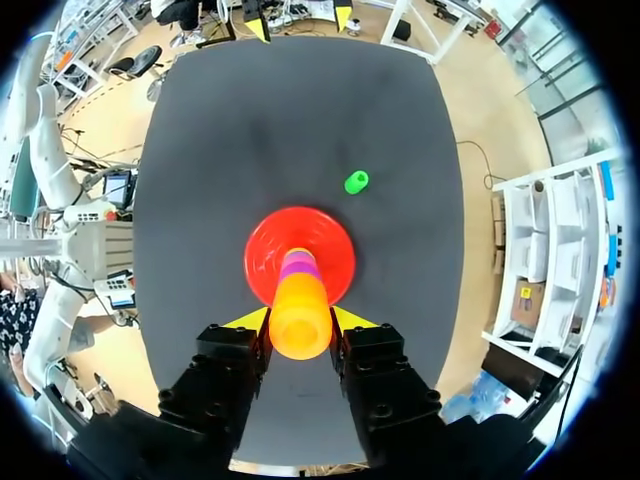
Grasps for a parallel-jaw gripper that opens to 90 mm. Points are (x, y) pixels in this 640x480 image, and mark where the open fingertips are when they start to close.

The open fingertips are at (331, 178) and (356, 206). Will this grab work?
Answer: No

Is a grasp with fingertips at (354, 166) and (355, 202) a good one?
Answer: Yes

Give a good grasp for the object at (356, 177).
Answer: [[343, 174], [365, 194]]

